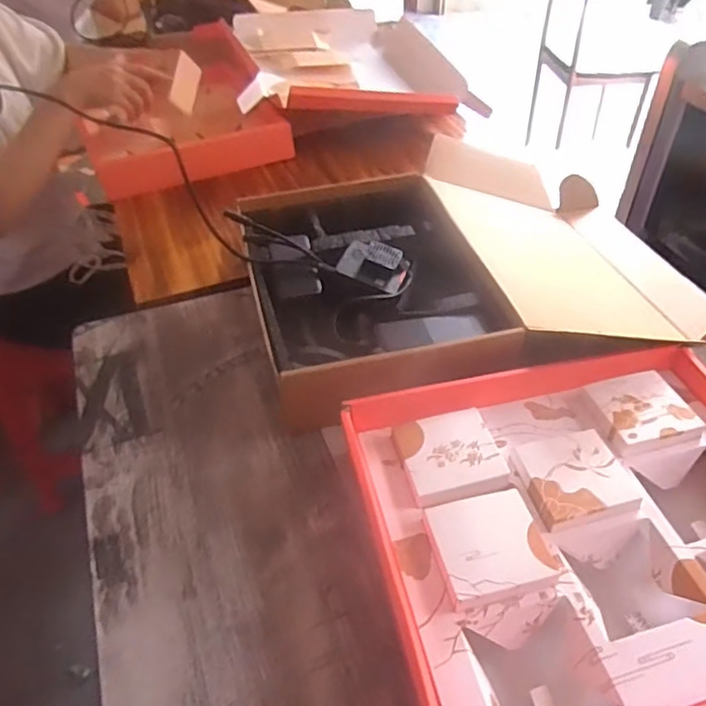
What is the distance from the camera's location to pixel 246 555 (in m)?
0.519

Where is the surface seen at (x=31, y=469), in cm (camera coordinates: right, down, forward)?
(-77.4, 29.4, 150.5)

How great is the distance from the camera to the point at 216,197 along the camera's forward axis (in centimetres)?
104.1

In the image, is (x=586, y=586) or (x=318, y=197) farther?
(x=318, y=197)

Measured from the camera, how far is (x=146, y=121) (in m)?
1.106

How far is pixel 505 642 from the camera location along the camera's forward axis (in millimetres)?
417

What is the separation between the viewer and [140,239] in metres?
0.972

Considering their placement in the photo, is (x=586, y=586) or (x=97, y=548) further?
(x=97, y=548)

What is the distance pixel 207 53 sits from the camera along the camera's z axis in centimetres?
138.6

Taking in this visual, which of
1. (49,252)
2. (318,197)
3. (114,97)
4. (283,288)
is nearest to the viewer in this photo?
(283,288)

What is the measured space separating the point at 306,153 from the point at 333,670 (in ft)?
3.077

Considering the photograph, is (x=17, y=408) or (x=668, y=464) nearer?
(x=668, y=464)

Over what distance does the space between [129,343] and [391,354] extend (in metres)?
0.359

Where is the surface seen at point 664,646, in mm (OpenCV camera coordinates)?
(224, 211, 381)

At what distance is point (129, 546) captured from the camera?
53.3cm

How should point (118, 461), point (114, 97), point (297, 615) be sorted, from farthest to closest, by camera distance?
point (114, 97), point (118, 461), point (297, 615)

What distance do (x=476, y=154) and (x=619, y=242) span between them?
0.268 m

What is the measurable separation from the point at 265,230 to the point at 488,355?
1.093 ft

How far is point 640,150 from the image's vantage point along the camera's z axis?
4.126 ft

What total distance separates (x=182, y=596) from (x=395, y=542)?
18.6cm

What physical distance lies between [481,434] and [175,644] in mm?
311

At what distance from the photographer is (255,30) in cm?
140.7

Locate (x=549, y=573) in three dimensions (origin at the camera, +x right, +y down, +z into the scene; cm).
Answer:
(15.2, 17.0, 42.3)
